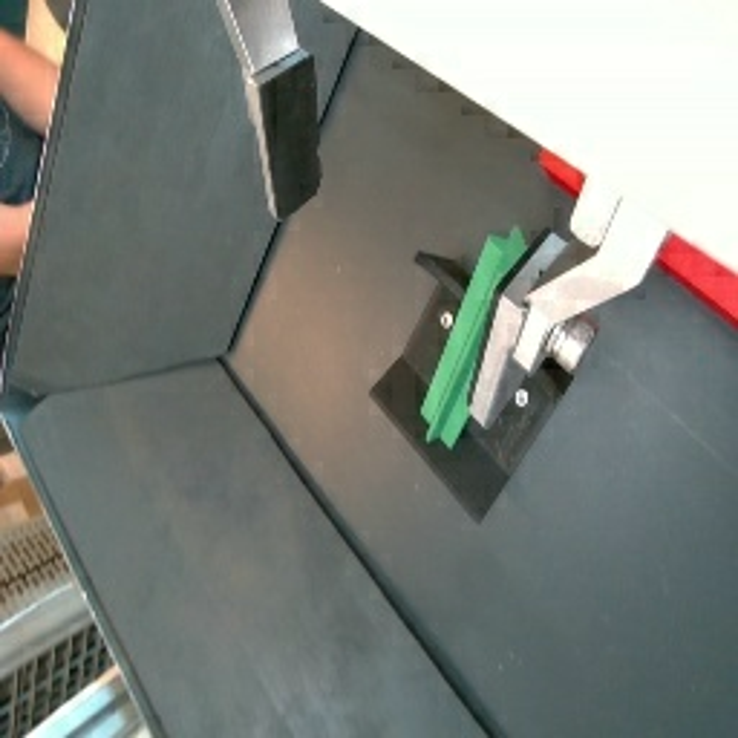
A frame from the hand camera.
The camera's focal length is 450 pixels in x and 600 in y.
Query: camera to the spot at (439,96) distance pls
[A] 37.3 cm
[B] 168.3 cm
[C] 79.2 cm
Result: [A]
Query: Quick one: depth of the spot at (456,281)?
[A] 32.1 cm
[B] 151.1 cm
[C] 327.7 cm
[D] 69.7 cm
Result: [A]
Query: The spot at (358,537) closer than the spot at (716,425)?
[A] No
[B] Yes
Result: [A]
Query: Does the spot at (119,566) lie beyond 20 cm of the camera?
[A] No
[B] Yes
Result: [B]
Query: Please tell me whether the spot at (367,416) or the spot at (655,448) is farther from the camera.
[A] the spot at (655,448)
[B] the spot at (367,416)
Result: [B]
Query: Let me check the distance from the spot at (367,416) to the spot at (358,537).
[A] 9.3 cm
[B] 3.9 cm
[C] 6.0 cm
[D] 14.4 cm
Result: [A]
